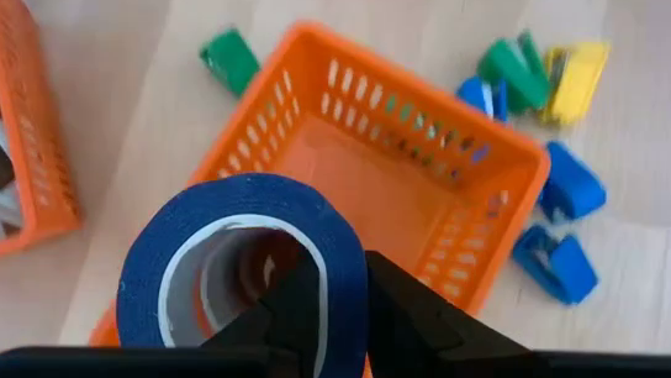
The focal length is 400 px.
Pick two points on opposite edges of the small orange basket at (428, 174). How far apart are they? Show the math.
Actual size ≈ 11.3 cm
Edges: (243, 97), (517, 234)
Size in the image = √((517 - 243)² + (234 - 97)²) = 306 px
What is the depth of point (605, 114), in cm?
20.8
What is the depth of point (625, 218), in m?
0.200
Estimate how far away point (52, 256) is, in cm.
20.0
